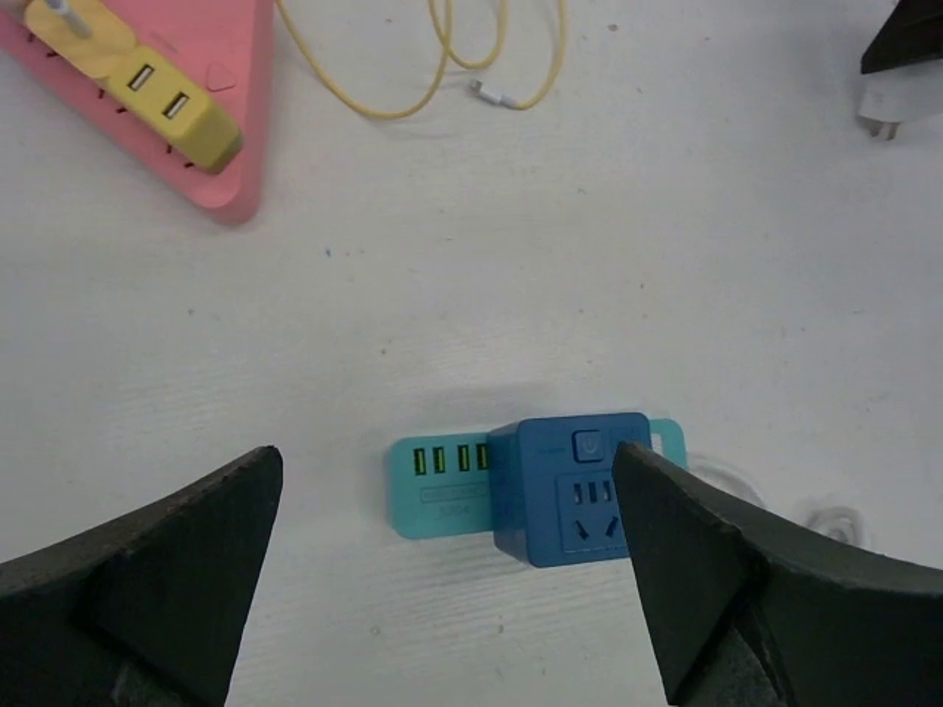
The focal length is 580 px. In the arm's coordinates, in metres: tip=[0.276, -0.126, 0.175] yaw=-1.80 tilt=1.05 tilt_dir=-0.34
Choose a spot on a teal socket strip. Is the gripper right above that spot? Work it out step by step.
Teal socket strip: pixel (439, 486)
Going straight down, the gripper lands at: (406, 461)
Offset right in the picture ~ 0.016 m
Offset up in the picture ~ -0.012 m
Picture right, in the arm's axes = (cos(yaw), sin(yaw)) = (cos(-1.80), sin(-1.80)) = (-0.227, -0.974)
Picture up, in the arm's axes = (-sin(yaw), cos(yaw)) = (0.974, -0.227)
Move = offset right * picture right + offset up * picture up = 0.016 * (-0.227, -0.974) + (-0.012) * (0.974, -0.227) = (-0.015, -0.013) m
Goal = tip + move = (0.276, -0.126) + (-0.015, -0.013) = (0.261, -0.139) m
Distance to move = sqrt((-0.015)**2 + (-0.013)**2) = 0.01985 m
Lined up (within 0.02 m)? 0.01985 < 0.02, so yes
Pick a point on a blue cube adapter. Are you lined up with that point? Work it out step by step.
Blue cube adapter: pixel (572, 489)
Going straight down, the gripper lands at: (406, 461)
Offset right in the picture ~ 0.061 m
Offset up in the picture ~ -0.011 m
Picture right, in the arm's axes = (cos(yaw), sin(yaw)) = (cos(-1.80), sin(-1.80)) = (-0.227, -0.974)
Picture up, in the arm's axes = (-sin(yaw), cos(yaw)) = (0.974, -0.227)
Move = offset right * picture right + offset up * picture up = 0.061 * (-0.227, -0.974) + (-0.011) * (0.974, -0.227) = (-0.025, -0.057) m
Goal = tip + move = (0.276, -0.126) + (-0.025, -0.057) = (0.251, -0.183) m
Distance to move = sqrt((-0.025)**2 + (-0.057)**2) = 0.062 m
Lined up (within 0.02 m)? 0.062 >= 0.02, so no
